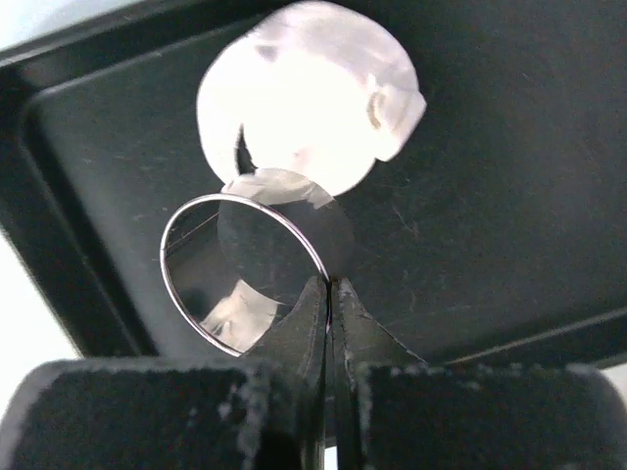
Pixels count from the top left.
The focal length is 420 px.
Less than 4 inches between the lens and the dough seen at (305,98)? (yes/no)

No.

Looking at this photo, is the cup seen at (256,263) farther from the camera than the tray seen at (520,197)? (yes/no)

No.

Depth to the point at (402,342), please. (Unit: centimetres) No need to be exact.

25 centimetres.

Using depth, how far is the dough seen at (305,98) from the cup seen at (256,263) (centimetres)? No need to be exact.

8 centimetres.

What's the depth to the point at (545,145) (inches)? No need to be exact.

8 inches.

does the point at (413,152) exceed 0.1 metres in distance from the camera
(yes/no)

Yes.

